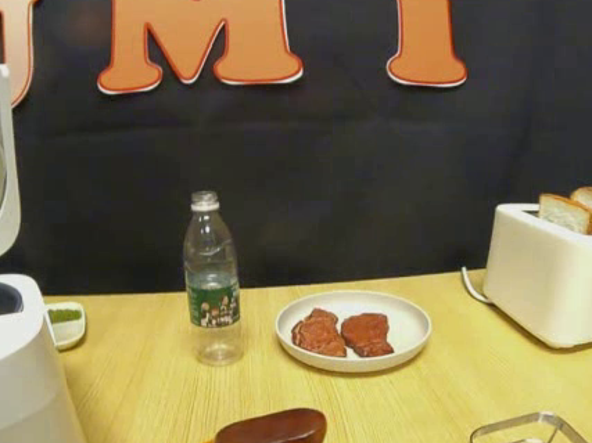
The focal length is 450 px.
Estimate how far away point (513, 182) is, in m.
0.764
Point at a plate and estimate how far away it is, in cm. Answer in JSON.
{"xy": [345, 301], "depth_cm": 63.9}
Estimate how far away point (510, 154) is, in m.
0.747
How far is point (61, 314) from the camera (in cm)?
64.8
